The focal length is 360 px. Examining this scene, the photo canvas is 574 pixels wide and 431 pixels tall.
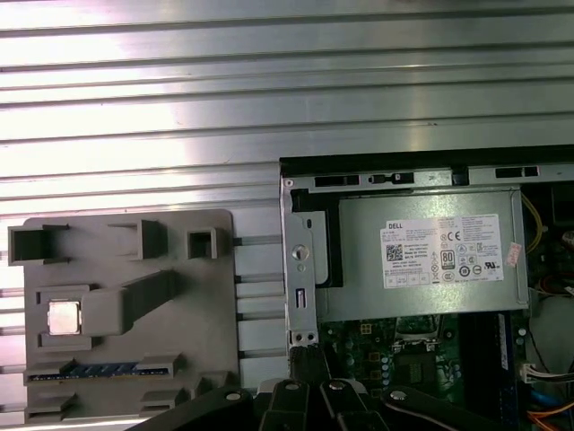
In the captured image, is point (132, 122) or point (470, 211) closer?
point (470, 211)

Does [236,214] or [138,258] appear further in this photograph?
[236,214]

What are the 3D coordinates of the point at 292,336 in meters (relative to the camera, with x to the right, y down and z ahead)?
(0.003, 0.068, 0.207)

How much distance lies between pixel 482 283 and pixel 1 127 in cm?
48.2

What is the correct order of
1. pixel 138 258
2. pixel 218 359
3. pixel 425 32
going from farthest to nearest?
pixel 425 32, pixel 218 359, pixel 138 258

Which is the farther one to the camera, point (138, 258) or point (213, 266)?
point (213, 266)

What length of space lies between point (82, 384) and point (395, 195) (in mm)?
365

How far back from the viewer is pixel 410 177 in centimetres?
21.5

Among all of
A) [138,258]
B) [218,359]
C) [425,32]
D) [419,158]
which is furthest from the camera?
[425,32]

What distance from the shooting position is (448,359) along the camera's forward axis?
1.187 ft

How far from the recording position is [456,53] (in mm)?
394

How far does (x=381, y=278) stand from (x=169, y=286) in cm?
22.7

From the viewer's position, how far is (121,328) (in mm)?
231

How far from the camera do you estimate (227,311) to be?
0.373 metres

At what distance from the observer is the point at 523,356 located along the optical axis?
362 mm

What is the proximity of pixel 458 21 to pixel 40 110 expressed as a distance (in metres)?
0.473

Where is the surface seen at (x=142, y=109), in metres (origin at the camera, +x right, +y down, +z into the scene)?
(-0.158, -0.120, 0.384)

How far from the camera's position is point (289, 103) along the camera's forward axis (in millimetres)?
388

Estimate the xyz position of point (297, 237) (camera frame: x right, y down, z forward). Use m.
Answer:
(0.006, 0.010, 0.209)

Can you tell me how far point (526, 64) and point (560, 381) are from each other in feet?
1.088

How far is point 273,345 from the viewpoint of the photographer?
376mm

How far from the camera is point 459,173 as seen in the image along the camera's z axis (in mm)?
216

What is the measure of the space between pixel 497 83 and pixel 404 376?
1.101ft
